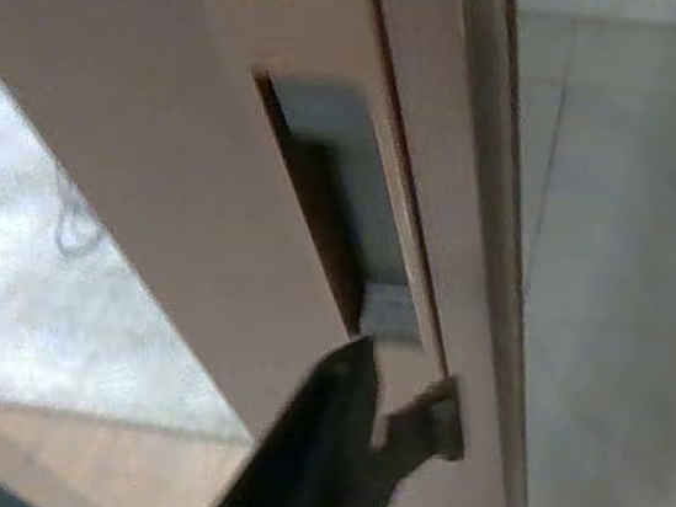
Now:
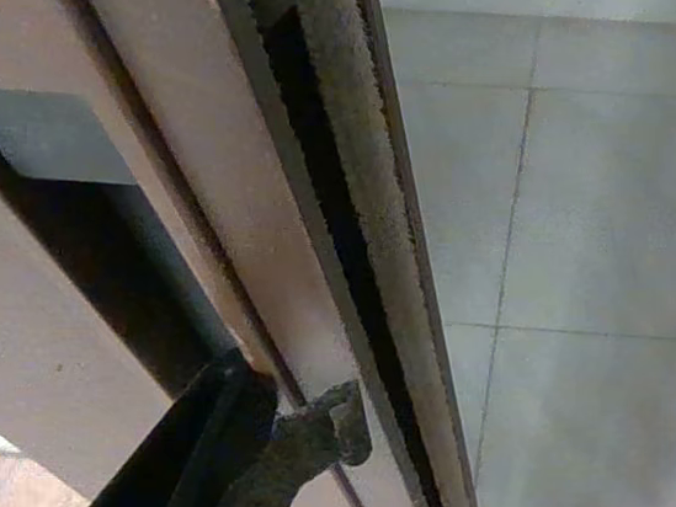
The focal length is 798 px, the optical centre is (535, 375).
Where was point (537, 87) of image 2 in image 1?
[570, 84]
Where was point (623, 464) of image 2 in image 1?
[638, 453]
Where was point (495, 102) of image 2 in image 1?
[529, 97]
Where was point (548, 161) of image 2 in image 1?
[578, 157]
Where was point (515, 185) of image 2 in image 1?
[545, 178]
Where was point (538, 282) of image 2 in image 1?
[563, 274]
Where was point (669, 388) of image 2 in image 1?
out of view
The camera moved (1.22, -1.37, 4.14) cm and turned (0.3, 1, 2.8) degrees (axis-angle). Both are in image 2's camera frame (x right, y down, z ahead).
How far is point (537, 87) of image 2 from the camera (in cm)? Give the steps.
Match in image 1: (570, 84)
Lens distortion: small
With the camera's turn undone = (570, 84) rotated by (-0.3, -1, -2.8) degrees = (542, 88)
Shift in x = 542 − 537 = 5 px, too small to triangulate
Depth by eye ≈ 158.0 cm
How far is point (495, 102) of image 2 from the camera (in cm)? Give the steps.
Match in image 1: (529, 97)
Lens distortion: small
With the camera's turn undone = (529, 97) rotated by (-0.3, -1, -2.8) degrees = (502, 103)
Shift in x = 502 − 495 = 7 px, too small to triangulate
Depth by eye ≈ 156.6 cm
